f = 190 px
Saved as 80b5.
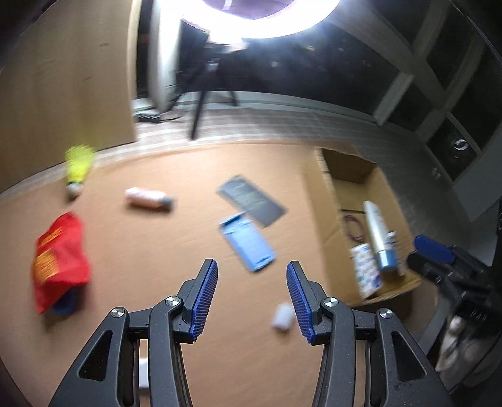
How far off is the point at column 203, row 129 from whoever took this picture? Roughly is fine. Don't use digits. Three hundred eighty-six millimetres
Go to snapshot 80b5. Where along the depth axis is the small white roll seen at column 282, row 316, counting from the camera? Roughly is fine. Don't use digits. Two hundred thirteen millimetres
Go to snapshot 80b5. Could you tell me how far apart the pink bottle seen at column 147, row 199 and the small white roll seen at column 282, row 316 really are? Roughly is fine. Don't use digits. Two hundred forty-one millimetres
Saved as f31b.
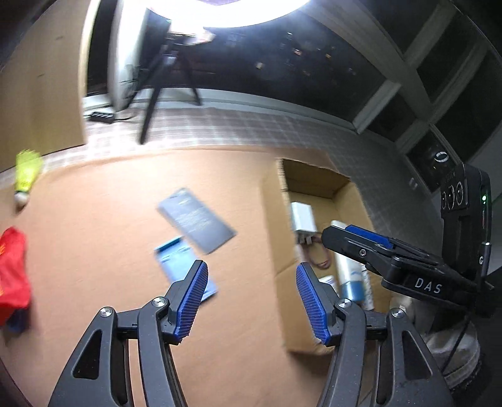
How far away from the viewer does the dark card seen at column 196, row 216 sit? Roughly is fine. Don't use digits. Two hundred sixty-two millimetres
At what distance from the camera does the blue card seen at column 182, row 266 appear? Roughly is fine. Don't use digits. Two hundred sixteen millimetres
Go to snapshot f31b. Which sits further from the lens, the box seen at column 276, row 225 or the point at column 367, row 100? The point at column 367, row 100
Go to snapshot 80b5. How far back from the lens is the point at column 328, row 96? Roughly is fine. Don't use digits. Five hundred seventy-four millimetres
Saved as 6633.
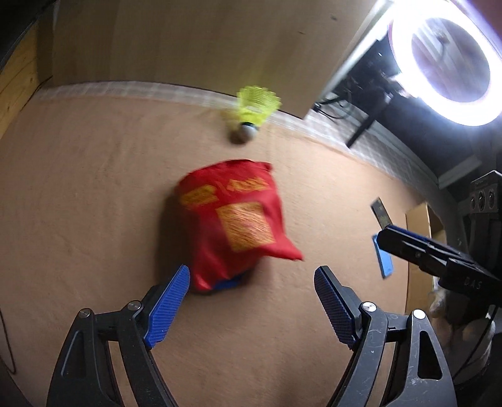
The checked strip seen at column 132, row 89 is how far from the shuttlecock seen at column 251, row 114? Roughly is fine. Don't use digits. Two hundred twenty millimetres
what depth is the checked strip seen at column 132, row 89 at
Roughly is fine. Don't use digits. Two hundred thirty-eight millimetres
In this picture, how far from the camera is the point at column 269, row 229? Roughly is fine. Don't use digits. One hundred sixty-five millimetres
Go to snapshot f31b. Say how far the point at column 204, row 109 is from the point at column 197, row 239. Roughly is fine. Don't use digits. Three hundred twenty-three millimetres
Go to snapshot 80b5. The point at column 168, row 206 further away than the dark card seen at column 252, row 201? Nope
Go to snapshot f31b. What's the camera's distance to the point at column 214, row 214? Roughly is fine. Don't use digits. Two hundred seventy-four millimetres
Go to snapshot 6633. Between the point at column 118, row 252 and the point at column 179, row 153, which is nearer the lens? The point at column 118, row 252
